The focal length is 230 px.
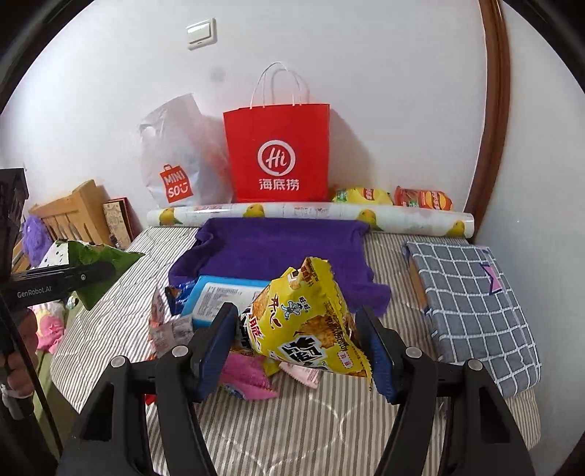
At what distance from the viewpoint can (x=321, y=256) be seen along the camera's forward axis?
1.413ft

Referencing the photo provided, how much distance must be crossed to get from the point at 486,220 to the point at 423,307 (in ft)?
1.455

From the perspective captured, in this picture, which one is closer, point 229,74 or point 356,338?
point 356,338

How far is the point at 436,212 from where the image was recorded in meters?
0.454

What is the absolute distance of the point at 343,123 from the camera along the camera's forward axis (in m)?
0.495

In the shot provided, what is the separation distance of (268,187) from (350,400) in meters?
0.458

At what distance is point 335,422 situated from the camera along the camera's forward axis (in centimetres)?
20.2

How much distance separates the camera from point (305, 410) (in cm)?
21.7

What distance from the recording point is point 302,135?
16.73 inches

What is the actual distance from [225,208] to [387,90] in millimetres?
490

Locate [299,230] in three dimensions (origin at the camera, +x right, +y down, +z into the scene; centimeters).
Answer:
(0.7, -3.9, 48.3)

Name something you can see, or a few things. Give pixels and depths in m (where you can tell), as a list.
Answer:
- printed roll (310,213): 0.479 m
- yellow packet (310,321): 0.083 m
- red bag (277,153): 0.457 m
- purple cloth (285,249): 0.452 m
- pink wrapper (249,378): 0.201 m
- blue box (222,296)

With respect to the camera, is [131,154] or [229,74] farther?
[131,154]

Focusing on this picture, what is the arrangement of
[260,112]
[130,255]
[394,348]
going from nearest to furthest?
[394,348] → [130,255] → [260,112]

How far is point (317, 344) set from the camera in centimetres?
8.5

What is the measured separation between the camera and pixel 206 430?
0.188 meters

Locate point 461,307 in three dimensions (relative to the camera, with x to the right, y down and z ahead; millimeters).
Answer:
(264, 93, 283)

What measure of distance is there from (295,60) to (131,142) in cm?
59.9
